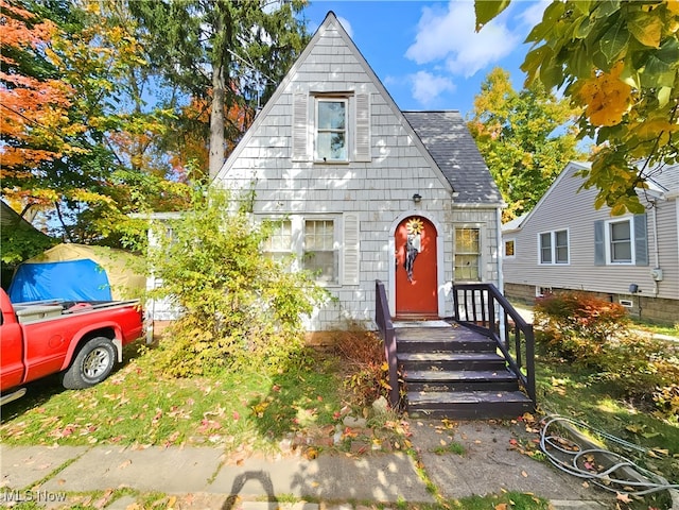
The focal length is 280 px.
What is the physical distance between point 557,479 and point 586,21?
3819mm

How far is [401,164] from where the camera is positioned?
6379 mm

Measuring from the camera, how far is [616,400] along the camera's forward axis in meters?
4.28

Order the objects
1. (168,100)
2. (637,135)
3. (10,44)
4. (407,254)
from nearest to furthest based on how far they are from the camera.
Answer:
(637,135), (407,254), (10,44), (168,100)

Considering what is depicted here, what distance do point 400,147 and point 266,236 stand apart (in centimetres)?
367

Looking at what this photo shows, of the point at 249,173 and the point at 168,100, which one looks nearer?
the point at 249,173

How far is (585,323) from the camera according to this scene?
5598 mm

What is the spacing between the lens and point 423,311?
6289 millimetres

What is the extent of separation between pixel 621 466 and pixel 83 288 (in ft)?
37.9

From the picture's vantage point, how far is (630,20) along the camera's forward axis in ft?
3.80

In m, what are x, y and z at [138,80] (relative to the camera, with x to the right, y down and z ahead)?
(-9.11, -7.91, 12.57)

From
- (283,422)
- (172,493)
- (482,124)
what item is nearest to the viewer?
(172,493)

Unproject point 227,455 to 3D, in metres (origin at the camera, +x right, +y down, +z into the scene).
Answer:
(-1.26, 2.25, 3.12)

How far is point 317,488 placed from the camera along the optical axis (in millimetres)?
2660

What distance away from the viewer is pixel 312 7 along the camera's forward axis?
1025cm

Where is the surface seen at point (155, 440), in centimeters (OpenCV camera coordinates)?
(-224, 225, 338)

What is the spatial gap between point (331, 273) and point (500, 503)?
4679 mm

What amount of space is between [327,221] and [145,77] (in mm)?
11815

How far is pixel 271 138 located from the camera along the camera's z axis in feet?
21.1

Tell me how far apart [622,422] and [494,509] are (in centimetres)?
271

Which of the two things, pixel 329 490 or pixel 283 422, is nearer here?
pixel 329 490

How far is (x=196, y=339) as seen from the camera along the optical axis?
486 centimetres

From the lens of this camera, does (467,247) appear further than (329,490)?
Yes
